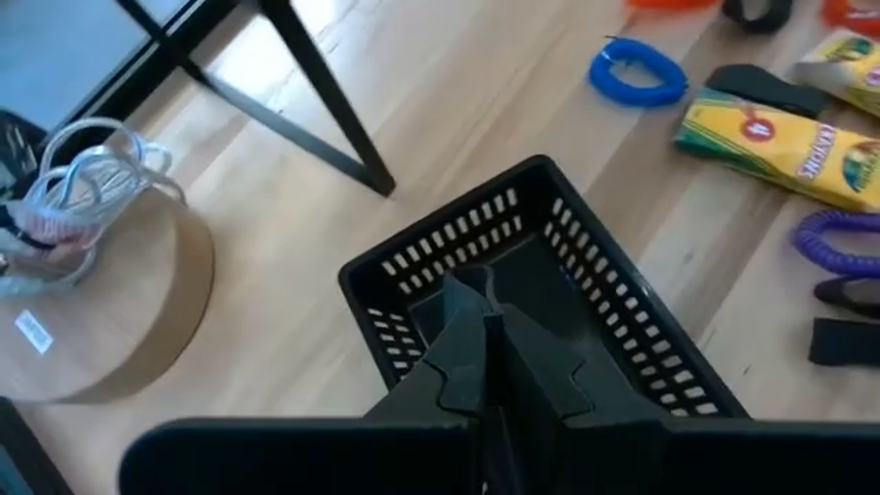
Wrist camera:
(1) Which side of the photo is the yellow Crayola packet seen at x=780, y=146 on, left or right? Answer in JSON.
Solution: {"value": "right"}
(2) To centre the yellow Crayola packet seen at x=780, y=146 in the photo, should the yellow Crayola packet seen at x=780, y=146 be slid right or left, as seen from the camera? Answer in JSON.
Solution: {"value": "left"}
